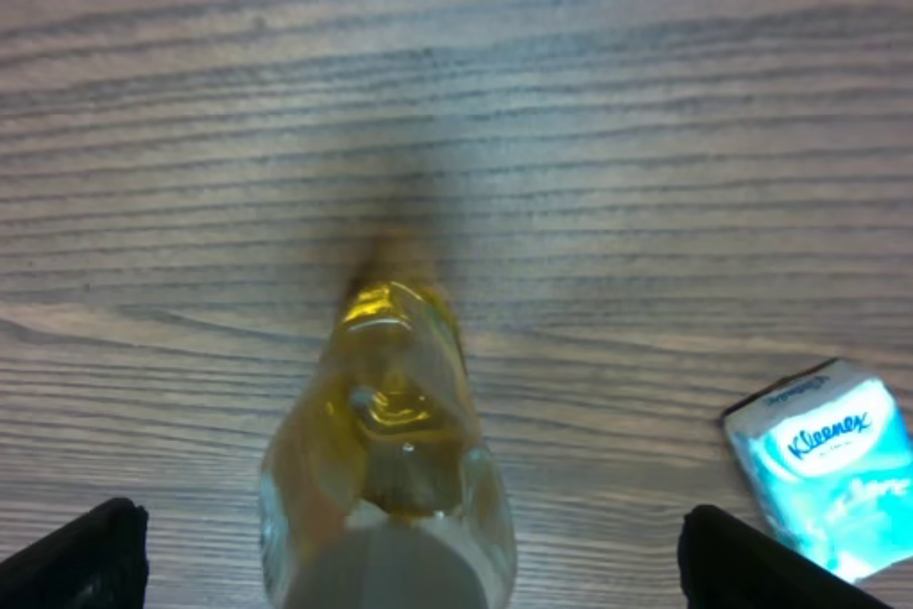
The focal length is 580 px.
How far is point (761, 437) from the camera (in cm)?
20.7
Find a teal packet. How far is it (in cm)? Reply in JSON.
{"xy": [817, 436], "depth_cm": 20.3}
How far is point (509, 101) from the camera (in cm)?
20.3
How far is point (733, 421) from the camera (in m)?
0.222
